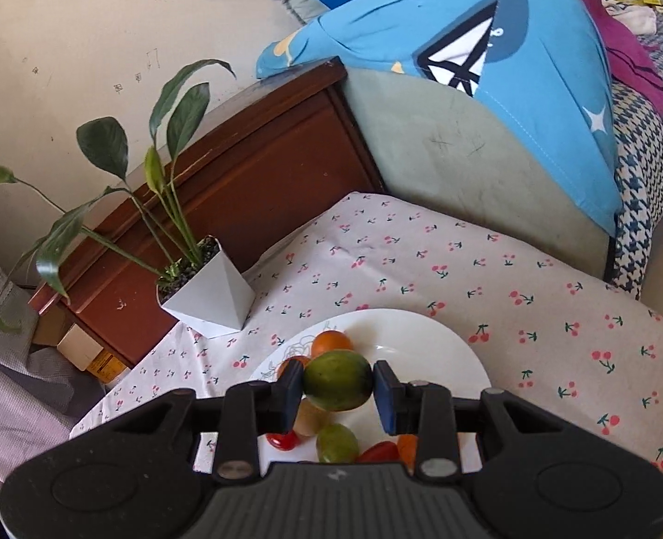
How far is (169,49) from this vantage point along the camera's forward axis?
0.59m

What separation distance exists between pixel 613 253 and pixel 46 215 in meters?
1.02

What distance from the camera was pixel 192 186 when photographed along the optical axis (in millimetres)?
376

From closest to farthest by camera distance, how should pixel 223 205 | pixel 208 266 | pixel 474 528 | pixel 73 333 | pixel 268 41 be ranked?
pixel 474 528
pixel 208 266
pixel 223 205
pixel 73 333
pixel 268 41

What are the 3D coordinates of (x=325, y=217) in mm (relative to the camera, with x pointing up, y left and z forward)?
(68, 7, 455)

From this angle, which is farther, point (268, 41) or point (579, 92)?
point (268, 41)

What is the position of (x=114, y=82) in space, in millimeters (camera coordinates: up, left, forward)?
(416, 475, 568)

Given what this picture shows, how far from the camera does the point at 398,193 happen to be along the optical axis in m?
0.48

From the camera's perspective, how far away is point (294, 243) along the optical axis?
1.469 ft

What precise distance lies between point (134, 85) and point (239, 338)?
631mm

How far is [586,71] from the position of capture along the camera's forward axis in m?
0.16

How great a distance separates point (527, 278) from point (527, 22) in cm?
18.7

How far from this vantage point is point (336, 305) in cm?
32.5

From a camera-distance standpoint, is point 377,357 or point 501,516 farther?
point 377,357

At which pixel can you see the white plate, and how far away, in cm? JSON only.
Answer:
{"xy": [434, 341], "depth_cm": 22.7}

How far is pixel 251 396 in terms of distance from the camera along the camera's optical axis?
3.40 inches

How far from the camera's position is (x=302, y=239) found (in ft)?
1.45

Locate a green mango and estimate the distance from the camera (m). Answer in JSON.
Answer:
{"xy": [338, 387], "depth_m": 0.128}

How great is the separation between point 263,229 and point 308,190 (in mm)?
78
